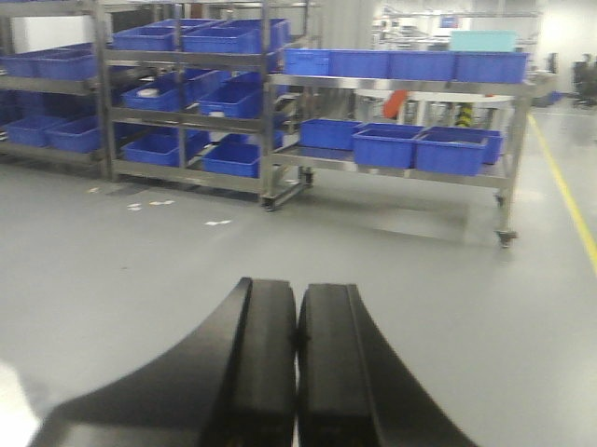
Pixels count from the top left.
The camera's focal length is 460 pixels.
1. Can you tell if the point at (346, 229) is closer to the camera than the point at (41, 67)?
[A] Yes [B] No
[A]
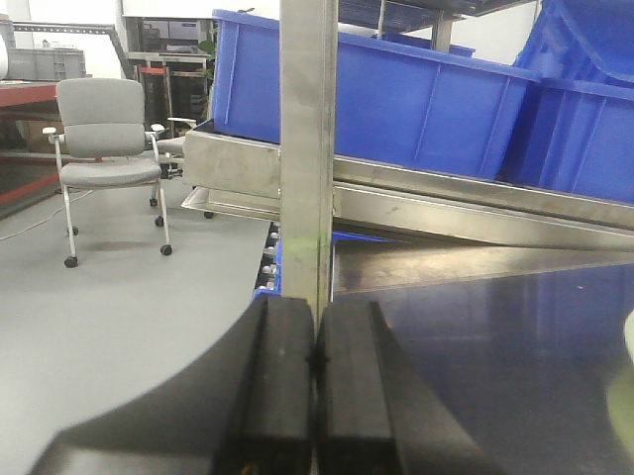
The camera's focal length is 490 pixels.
2. Can you tell if the point at (434, 249) is closer to the camera than the point at (372, 72)?
[A] Yes [B] No
[A]
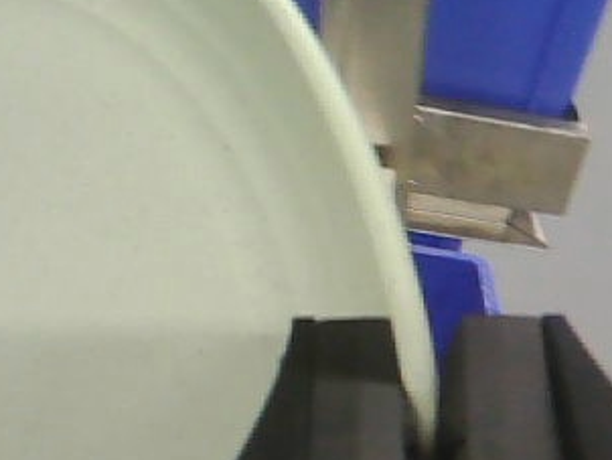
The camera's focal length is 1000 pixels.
3. Can you tell if the point at (41, 266) is closer to the camera than the point at (375, 313)?
[A] No [B] Yes
[A]
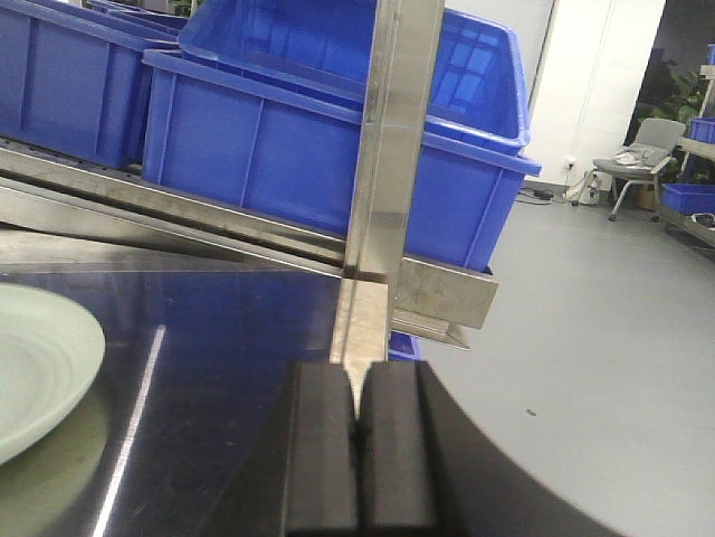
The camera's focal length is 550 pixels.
4. Can you tell if the point at (51, 391) is closer to the camera than the point at (571, 330)?
[A] No [B] Yes
[B]
